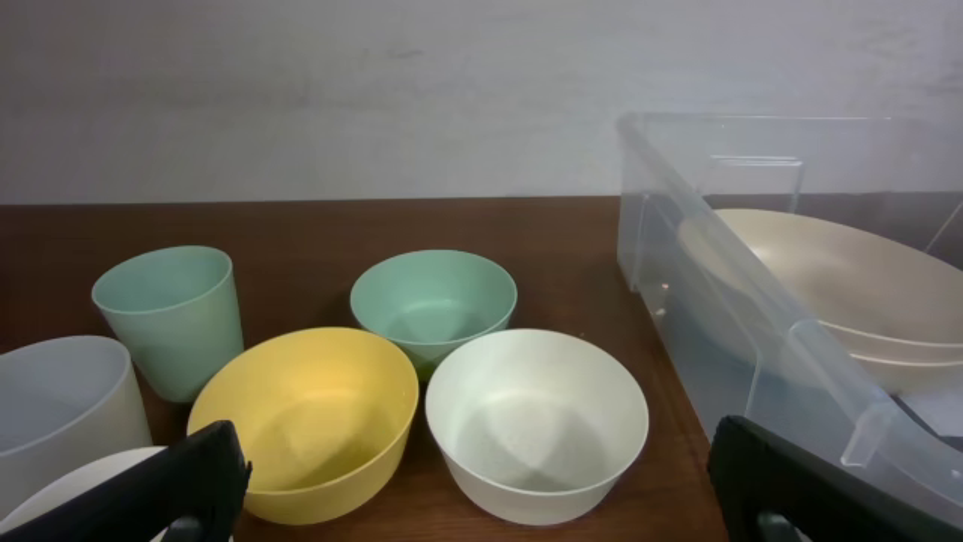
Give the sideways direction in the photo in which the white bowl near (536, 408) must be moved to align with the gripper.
Left.
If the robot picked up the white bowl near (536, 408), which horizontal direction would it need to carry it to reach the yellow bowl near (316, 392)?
Left.
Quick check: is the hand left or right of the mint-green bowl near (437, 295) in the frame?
Right.
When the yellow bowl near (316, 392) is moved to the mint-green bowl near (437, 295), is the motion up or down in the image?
Up.
